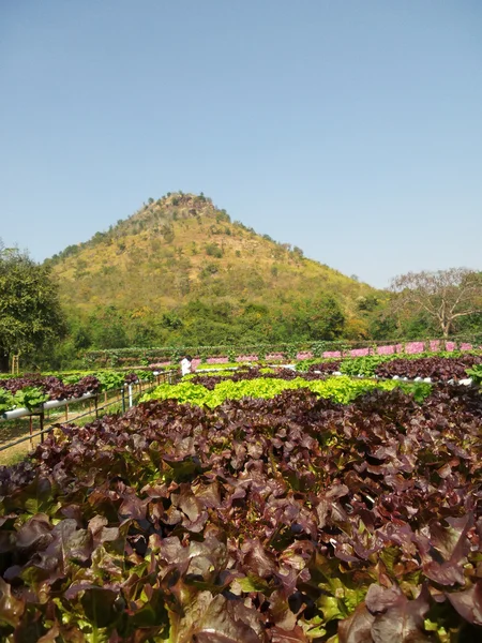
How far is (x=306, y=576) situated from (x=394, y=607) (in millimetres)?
417

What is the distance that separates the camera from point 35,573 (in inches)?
49.1

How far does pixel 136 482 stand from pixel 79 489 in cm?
61

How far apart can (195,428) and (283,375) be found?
362 inches

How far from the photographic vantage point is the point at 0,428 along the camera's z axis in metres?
11.5

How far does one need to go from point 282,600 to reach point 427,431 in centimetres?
227

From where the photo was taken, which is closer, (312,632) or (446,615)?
(446,615)

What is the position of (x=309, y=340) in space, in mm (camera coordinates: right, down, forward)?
(6087, 1678, 41031)

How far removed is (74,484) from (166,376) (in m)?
16.1

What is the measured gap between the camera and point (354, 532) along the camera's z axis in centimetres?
165

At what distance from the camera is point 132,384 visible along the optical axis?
1220 cm

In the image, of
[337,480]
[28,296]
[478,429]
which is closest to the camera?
[337,480]

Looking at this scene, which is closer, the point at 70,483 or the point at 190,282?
the point at 70,483

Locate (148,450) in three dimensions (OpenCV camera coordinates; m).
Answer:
(-0.55, 0.76, 2.72)

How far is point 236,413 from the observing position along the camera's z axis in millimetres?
4273

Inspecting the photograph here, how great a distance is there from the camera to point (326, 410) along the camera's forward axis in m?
4.29

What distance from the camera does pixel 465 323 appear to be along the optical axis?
41969mm

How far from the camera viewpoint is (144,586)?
1.25 metres

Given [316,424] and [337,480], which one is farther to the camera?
[316,424]

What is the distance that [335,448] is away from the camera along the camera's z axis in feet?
9.87

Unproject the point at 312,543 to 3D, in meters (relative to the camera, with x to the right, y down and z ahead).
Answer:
(0.26, 0.80, 1.66)

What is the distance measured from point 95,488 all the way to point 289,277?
70170 millimetres

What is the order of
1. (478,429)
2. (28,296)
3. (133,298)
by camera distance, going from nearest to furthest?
(478,429)
(28,296)
(133,298)
